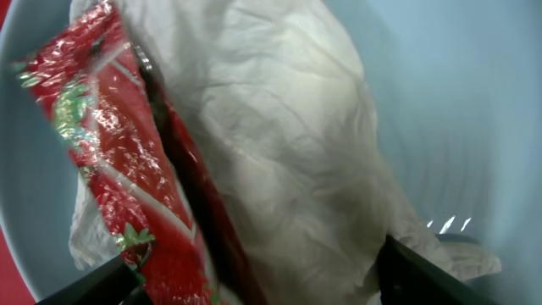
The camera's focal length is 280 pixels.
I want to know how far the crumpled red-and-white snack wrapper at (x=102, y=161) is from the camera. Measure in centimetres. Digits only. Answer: 7
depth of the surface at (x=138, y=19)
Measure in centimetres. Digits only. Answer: 8
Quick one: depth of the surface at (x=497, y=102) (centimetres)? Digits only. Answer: 9
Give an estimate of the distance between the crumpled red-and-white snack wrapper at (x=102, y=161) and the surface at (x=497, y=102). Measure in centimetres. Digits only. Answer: 12
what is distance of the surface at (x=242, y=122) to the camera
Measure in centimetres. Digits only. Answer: 8
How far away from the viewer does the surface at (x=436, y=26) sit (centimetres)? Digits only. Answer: 8
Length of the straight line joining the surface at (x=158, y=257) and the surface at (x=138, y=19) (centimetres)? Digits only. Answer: 7
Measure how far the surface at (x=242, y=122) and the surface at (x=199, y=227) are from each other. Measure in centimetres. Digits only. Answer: 3
